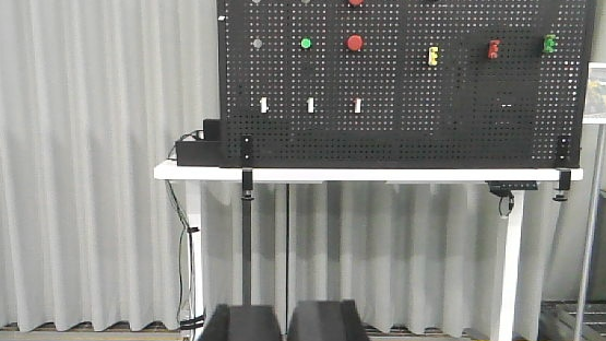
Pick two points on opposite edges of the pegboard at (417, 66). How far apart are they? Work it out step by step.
Actual size ~ 96.8 cm
Opposite edges: (220, 66), (586, 66)
Size in the image = 586 - 220 = 366 px
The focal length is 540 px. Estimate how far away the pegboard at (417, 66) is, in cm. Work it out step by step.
Distance from the camera = focal length * actual size / size in the image = 540 * 96.8 / 366 = 142.8 cm
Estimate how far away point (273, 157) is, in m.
1.47
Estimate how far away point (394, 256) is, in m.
2.29
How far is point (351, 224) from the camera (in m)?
2.21
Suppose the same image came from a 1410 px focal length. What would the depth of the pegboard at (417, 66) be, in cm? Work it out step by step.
Distance from the camera = focal length * actual size / size in the image = 1410 * 96.8 / 366 = 372.9 cm
